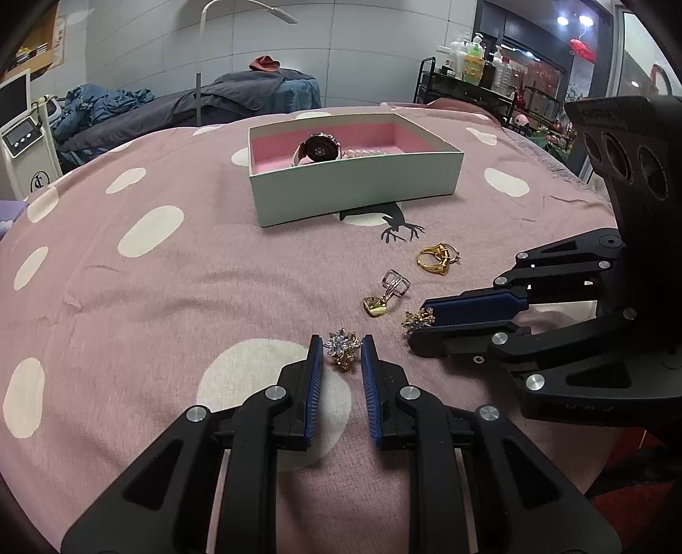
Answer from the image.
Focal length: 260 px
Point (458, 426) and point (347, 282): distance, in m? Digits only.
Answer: 0.114
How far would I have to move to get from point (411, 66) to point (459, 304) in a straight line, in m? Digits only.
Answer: 1.474
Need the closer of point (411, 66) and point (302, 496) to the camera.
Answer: point (302, 496)
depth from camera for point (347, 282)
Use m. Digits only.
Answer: 0.166
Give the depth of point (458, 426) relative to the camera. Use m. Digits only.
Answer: 0.066
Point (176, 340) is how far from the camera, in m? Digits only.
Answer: 0.121
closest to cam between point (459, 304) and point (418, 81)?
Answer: point (459, 304)
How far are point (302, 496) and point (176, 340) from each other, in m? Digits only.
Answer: 0.102
